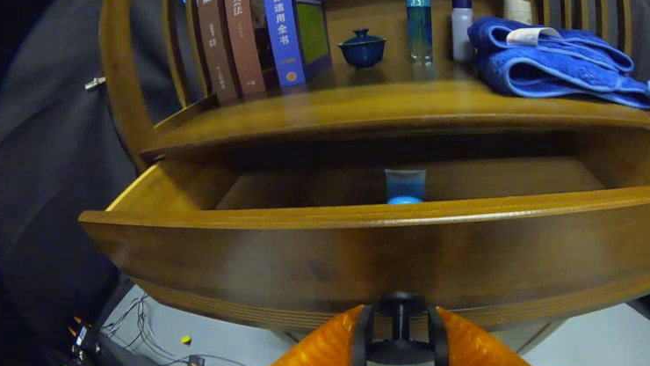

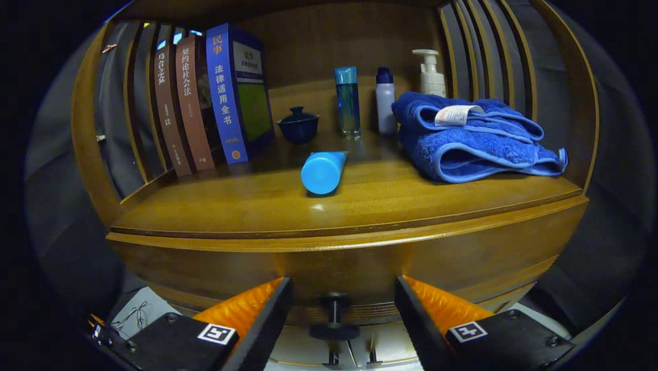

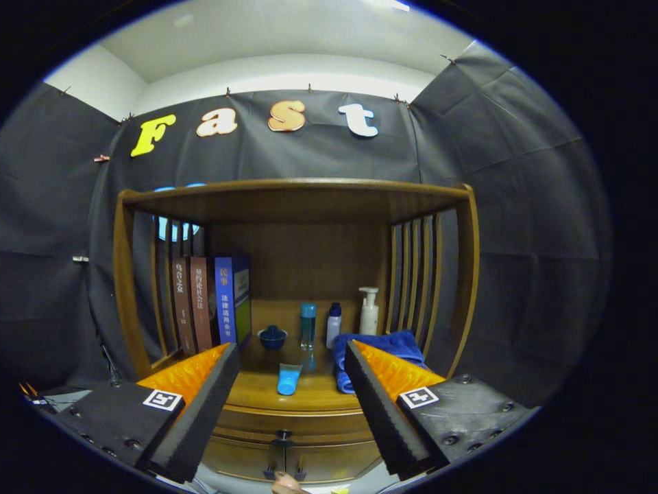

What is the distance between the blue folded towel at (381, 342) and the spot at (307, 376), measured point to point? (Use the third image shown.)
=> 17 cm
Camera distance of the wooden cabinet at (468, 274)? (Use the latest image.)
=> 30 cm
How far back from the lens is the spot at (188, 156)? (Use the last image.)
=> 88 cm
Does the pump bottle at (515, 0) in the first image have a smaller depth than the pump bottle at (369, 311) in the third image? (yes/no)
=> yes
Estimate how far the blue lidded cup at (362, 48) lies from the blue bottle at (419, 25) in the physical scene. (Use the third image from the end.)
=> 10 cm
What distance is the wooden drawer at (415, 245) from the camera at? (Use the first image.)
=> 11 cm
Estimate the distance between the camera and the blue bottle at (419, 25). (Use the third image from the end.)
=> 39 cm
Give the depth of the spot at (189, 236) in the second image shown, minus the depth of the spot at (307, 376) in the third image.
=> -23 cm
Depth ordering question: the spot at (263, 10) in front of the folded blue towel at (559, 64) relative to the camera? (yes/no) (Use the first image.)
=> no
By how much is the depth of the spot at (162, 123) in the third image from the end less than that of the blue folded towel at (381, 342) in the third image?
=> 12 cm
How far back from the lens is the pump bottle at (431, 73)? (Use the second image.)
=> 32 cm
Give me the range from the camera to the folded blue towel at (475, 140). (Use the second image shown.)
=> 17 cm
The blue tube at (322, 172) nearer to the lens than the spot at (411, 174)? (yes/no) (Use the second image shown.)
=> yes
